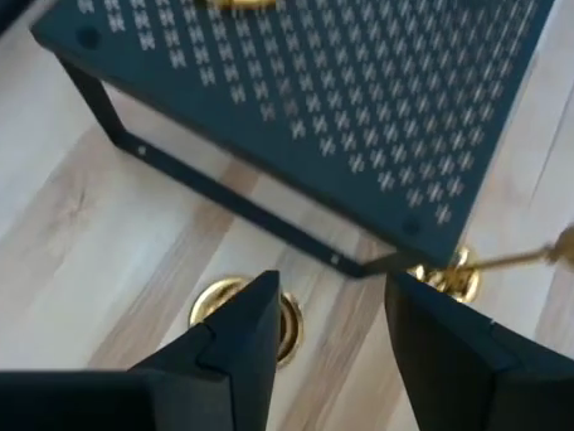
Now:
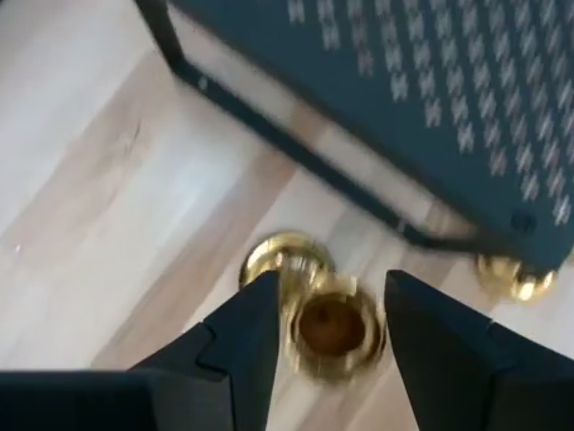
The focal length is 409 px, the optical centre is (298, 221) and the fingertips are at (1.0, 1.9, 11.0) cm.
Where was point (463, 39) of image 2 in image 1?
[345, 89]
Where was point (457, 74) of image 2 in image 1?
[343, 116]
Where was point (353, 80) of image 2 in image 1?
[258, 125]
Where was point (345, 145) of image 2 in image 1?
[277, 192]
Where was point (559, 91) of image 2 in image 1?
[425, 122]
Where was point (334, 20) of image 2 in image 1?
[239, 82]
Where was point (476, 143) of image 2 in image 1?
[366, 166]
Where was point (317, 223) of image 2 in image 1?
[259, 266]
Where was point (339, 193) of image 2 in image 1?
[275, 237]
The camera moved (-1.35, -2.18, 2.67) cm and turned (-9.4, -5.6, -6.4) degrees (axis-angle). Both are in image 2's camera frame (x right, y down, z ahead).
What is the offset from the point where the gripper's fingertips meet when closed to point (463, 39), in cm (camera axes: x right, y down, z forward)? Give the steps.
In image 1: (345, 89)
Lens distortion: small
Without the rotation = (345, 89) rotated by (9.4, 5.6, 6.4) degrees = (411, 16)
Shift in x = 411 - 463 = -52 px
Pixels from centre = 411 - 298 = 113 px
Depth = (focal length · move right - pixels from centre · move ahead) / shift = (409 · (-1.35) - 113 · 2.67) / (-52) = (-552.15 - 301.71) / (-52) = -853.86 / (-52) = 16.4 cm
Right of the camera = (x - centre x) · depth / focal length = (463 - 298) · 16.4 / 409 = 6.6 cm
Down from the camera = (y - centre y) · depth / focal length = (39 - 221) · 16.4 / 409 = -7.3 cm
Offset = (right, down, depth) - fingertips = (6.6, -7.3, 16.4) - (1.0, 1.9, 11.0) = (5.6, -9.2, 5.4) cm
Would the fingertips close on that exact spot? no
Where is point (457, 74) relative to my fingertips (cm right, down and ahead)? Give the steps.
In image 1: (343, 116)
Lens distortion: small
Without the rotation = (343, 116) rotated by (9.4, 5.6, 6.4) degrees = (404, 47)
Shift in x = 404 - 457 = -53 px
Pixels from centre = 404 - 298 = 106 px
Depth = (focal length · move right - pixels from centre · move ahead) / shift = (409 · (-1.35) - 106 · 2.67) / (-53) = (-552.15 - 283.02) / (-53) = -835.17 / (-53) = 15.8 cm
Right of the camera = (x - centre x) · depth / focal length = (457 - 298) · 15.8 / 409 = 6.1 cm
Down from the camera = (y - centre y) · depth / focal length = (74 - 221) · 15.8 / 409 = -5.7 cm
Offset = (right, down, depth) - fingertips = (6.1, -5.7, 15.8) - (1.0, 1.9, 11.0) = (5.1, -7.6, 4.8) cm
Would the fingertips close on that exact spot? no
